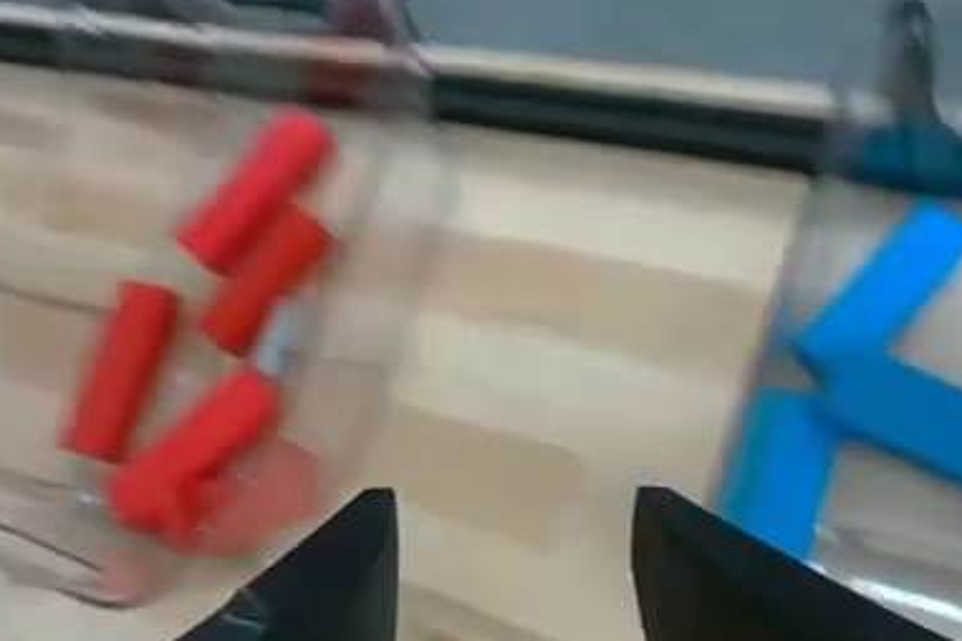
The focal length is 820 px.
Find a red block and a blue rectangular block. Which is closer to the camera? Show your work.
Red block: pixel (294, 147), depth ≈ 40.4 cm
Blue rectangular block: pixel (771, 495), depth ≈ 30.2 cm
Depths: 30.2 < 40.4
Closer to the camera: blue rectangular block
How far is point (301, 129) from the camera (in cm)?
40.5
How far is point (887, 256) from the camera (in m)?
0.312
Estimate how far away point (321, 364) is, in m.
0.389
